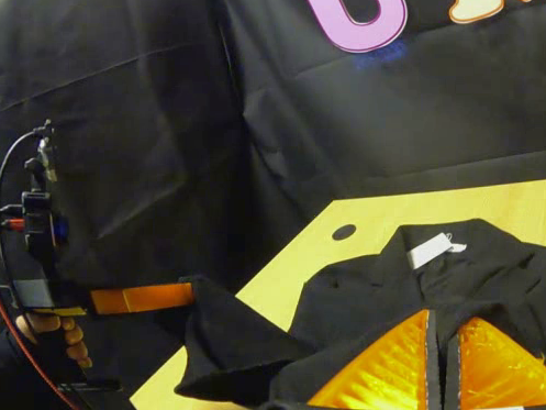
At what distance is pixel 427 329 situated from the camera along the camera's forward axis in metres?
0.116

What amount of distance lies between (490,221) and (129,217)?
86.6 cm

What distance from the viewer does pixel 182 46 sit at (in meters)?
0.983

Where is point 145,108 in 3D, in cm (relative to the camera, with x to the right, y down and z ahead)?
(-38.5, -28.4, 95.0)

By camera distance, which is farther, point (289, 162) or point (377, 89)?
point (289, 162)

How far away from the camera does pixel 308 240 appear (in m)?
0.806

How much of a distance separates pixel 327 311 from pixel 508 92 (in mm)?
603

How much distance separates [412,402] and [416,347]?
3.1 centimetres

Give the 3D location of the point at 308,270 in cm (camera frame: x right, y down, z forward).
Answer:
(6.2, 13.9, 67.6)

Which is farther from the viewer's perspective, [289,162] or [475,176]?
[289,162]

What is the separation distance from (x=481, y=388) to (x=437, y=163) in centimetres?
84.7

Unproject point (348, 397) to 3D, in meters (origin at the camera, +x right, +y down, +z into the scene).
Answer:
(0.015, 0.060, 0.086)

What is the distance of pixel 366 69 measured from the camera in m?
0.812

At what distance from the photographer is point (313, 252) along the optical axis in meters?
0.737

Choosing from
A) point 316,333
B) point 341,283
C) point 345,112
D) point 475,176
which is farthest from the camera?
point 345,112

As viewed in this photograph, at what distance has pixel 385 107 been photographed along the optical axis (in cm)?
83.9

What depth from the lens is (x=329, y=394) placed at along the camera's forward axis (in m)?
0.089

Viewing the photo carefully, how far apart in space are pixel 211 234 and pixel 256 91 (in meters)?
0.513

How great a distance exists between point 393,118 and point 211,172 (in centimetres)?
56.8

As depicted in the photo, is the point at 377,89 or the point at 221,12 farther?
the point at 221,12

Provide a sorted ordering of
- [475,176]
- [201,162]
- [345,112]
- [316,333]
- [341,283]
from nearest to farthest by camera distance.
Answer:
1. [316,333]
2. [341,283]
3. [475,176]
4. [345,112]
5. [201,162]

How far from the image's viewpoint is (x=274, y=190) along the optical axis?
49.24 inches

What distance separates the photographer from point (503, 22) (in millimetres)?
517
